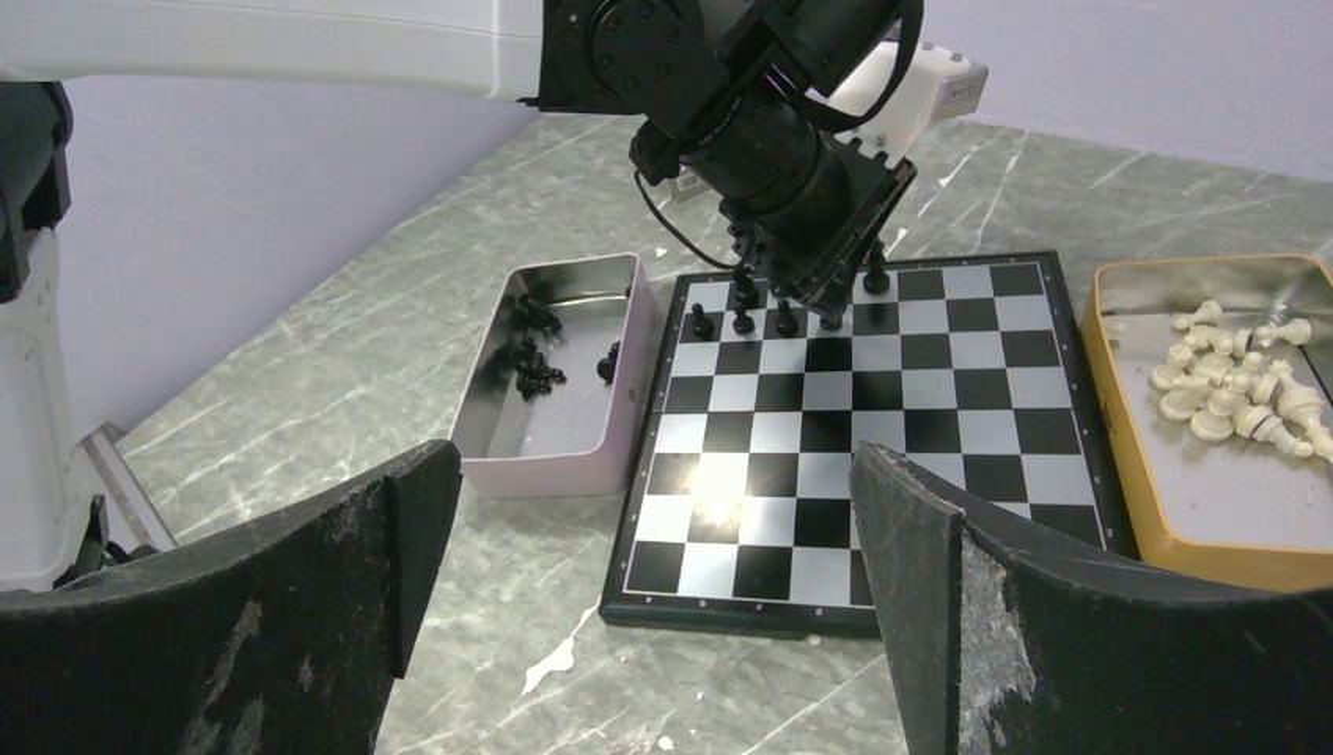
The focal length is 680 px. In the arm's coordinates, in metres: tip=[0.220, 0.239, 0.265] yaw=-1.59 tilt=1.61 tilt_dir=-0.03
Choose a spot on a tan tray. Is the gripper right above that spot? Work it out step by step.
Tan tray: pixel (1228, 502)
Where the gripper would land: (783, 744)
Offset right in the picture ≈ 0.246 m
Offset up in the picture ≈ 0.106 m
Picture right, in the arm's axes = (cos(yaw), sin(yaw)) = (cos(-1.59), sin(-1.59)) = (-0.019, -1.000)
Picture up, in the arm's axes = (-sin(yaw), cos(yaw)) = (1.000, -0.019)
Move = offset right × picture right + offset up × picture up = 0.246 × (-0.019, -1.000) + 0.106 × (1.000, -0.019) = (0.101, -0.248) m
Goal = tip + move = (0.220, 0.239) + (0.101, -0.248) = (0.321, -0.009) m
Distance to move = √(0.101² + (-0.248)²) = 0.268 m
Lined up (within 0.02 m)? 0.268 ≥ 0.02, so no
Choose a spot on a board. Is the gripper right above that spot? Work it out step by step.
Board: pixel (947, 378)
Where the gripper would land: (783, 744)
Offset right in the picture ≈ 0.124 m
Offset up in the picture ≈ 0.204 m
Picture right, in the arm's axes = (cos(yaw), sin(yaw)) = (cos(-1.59), sin(-1.59)) = (-0.019, -1.000)
Picture up, in the arm's axes = (-sin(yaw), cos(yaw)) = (1.000, -0.019)
Move = offset right × picture right + offset up × picture up = 0.124 × (-0.019, -1.000) + 0.204 × (1.000, -0.019) = (0.202, -0.128) m
Goal = tip + move = (0.220, 0.239) + (0.202, -0.128) = (0.422, 0.111) m
Distance to move = √(0.202² + (-0.128)²) = 0.239 m
Lined up (within 0.02 m)? 0.239 ≥ 0.02, so no
